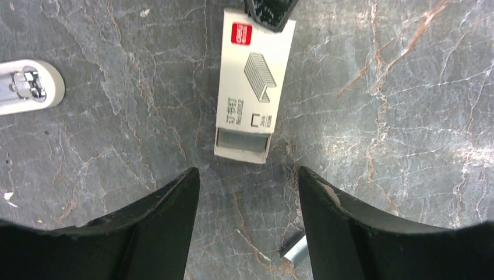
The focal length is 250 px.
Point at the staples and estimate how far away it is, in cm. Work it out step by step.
Position in the image: (294, 248)
Edge pixels: (287, 239), (306, 257)
Size in the image = √((306 − 287)² + (257 − 239)²) = 26 px
Real size ≈ 1.8 cm
Distance from the camera = focal length × real size / size in the image = 250 × 1.8 / 26 = 17.3 cm
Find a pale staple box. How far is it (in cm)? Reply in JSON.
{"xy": [250, 87], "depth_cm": 11.7}
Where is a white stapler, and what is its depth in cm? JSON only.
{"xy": [30, 87], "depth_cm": 13.9}
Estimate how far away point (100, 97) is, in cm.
14.8
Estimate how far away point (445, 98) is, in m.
0.136
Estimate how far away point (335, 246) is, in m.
0.085
